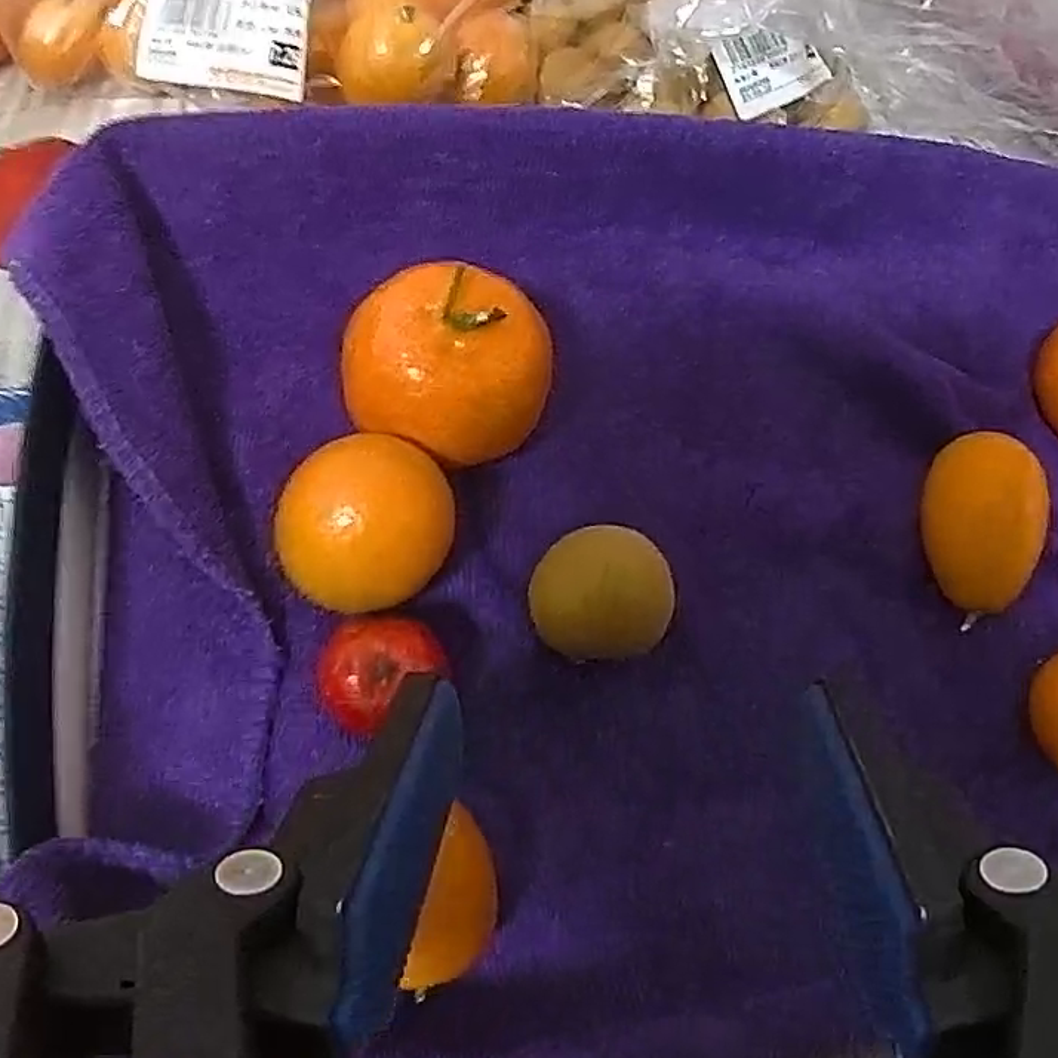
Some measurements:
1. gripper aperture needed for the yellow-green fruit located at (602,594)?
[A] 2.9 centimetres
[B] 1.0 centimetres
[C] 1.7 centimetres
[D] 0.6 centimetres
[A] 2.9 centimetres
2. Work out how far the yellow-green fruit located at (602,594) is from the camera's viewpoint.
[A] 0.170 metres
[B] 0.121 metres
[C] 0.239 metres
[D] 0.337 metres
[A] 0.170 metres
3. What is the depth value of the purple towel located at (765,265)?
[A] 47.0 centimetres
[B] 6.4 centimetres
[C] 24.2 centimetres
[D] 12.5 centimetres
[C] 24.2 centimetres
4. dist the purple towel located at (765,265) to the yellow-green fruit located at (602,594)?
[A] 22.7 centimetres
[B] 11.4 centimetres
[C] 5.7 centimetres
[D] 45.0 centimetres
[B] 11.4 centimetres
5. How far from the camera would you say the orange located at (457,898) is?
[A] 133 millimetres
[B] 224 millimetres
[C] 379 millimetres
[A] 133 millimetres
